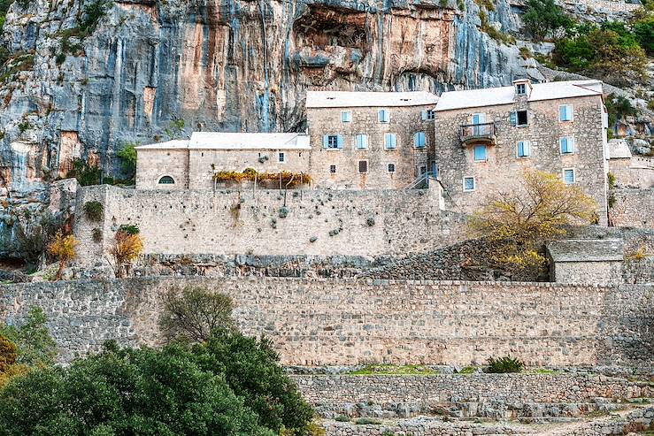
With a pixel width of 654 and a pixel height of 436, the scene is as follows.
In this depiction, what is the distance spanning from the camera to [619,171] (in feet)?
210

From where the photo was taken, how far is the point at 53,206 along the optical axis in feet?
208

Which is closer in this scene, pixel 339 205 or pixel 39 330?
pixel 39 330

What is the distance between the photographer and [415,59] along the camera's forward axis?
75188 mm

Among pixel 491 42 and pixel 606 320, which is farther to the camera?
pixel 491 42

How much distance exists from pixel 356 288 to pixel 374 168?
20319 mm

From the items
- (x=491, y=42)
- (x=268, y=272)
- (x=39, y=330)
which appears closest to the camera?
(x=39, y=330)

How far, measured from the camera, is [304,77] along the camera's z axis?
73.1m

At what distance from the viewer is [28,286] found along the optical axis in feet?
139

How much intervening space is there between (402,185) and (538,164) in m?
8.36

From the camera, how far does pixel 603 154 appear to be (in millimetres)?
57844

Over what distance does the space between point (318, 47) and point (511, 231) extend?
27.6 meters

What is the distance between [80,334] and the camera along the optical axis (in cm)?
4112

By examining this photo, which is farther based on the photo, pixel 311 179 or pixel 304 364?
pixel 311 179

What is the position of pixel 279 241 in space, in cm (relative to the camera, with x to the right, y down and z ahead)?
(-267, 134, 5519)

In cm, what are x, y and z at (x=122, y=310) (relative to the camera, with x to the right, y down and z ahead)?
(-860, 391, 4153)

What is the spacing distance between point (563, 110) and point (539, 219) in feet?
29.2

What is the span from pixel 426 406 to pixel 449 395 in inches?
60.1

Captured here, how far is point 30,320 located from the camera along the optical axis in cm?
4059

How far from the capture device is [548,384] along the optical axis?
37938 mm

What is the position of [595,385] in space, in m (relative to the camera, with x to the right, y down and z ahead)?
(10.34, 6.45, 38.06)

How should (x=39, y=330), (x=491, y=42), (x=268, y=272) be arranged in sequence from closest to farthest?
(x=39, y=330)
(x=268, y=272)
(x=491, y=42)

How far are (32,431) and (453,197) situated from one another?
123 ft
